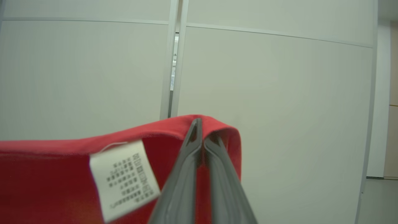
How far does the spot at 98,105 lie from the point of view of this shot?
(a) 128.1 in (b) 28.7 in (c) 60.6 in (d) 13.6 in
(b)

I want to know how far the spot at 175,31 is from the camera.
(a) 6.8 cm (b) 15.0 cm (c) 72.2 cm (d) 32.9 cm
(c)

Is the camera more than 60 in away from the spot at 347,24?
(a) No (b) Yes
(a)

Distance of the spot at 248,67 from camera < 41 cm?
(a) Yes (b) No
(b)

